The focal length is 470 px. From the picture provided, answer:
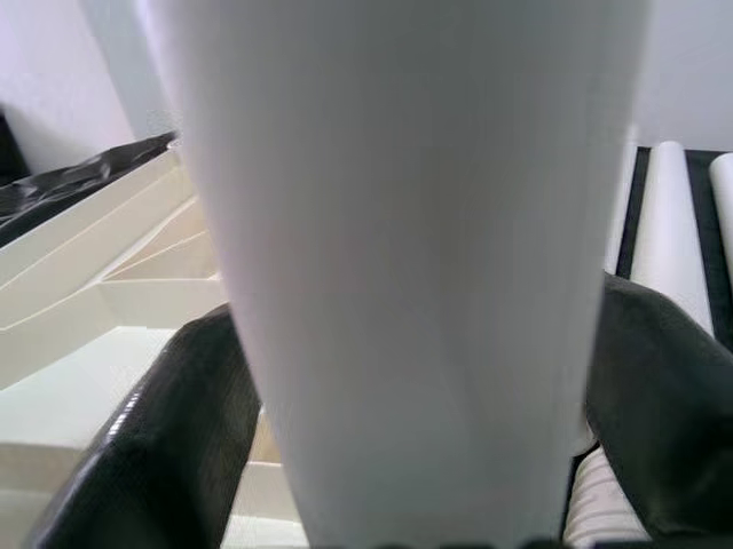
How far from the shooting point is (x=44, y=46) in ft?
2.48

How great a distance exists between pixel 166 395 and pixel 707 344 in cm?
7.4

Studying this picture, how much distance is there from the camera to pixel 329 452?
0.205 feet

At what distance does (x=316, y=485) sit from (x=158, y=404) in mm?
25

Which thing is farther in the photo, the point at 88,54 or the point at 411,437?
the point at 88,54

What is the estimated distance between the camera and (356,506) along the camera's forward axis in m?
0.07

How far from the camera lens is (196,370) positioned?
6.5 cm

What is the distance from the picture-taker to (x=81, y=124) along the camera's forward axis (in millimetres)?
804

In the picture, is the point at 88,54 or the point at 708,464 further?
the point at 88,54

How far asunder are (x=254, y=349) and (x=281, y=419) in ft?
0.04

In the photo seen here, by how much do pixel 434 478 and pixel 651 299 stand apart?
4.3 cm

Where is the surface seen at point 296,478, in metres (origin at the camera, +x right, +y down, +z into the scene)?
(-0.011, 0.031, 0.069)

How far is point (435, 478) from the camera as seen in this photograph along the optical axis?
2.45 inches

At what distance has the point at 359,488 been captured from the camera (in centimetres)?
6.4

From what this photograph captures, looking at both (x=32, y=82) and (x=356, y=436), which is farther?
(x=32, y=82)

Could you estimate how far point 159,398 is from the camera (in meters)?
0.06

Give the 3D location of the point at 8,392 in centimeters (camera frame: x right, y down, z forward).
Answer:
(-19.8, 6.9, 25.4)

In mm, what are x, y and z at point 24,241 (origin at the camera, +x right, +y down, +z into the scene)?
(-249, -19, 334)

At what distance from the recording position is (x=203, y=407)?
0.06m

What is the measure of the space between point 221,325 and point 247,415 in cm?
1.5

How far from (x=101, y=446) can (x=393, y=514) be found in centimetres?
4.0
